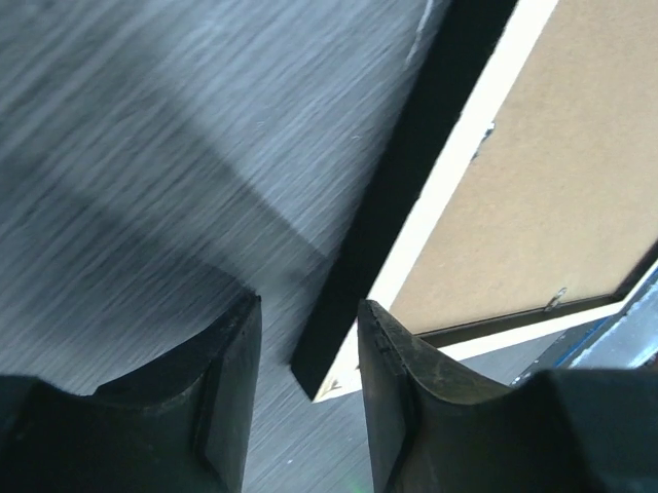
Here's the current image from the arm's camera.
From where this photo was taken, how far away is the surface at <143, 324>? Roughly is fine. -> 13 cm
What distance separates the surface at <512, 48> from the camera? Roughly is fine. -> 12 cm
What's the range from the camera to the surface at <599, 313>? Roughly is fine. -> 38 cm
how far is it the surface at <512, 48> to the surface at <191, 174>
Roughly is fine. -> 9 cm
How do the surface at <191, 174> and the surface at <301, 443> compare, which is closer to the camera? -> the surface at <191, 174>
